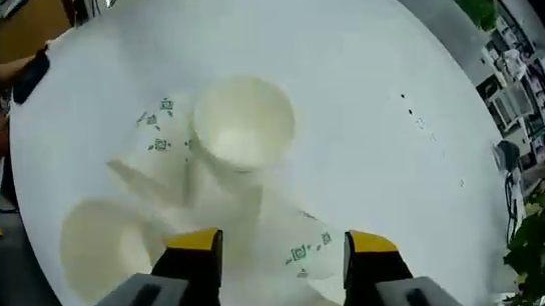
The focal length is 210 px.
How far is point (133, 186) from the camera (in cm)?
16.9
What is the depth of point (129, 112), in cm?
19.8
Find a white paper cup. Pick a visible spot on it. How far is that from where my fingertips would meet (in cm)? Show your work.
Where the fingertips would meet: pixel (298, 217), depth: about 12.8 cm
White paper cup: pixel (243, 116), depth: about 14.7 cm
Ahead = object depth - fingertip depth = 14.7 - 12.8 = 1.9 cm
Right of the fingertips: about -3.8 cm
Down from the fingertips: about -6.6 cm
Total distance = sqrt(ahead^2 + right^2 + down^2) = sqrt(1.9^2 + (-3.8)^2 + (-6.6)^2) = 7.8 cm
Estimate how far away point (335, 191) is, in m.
0.23
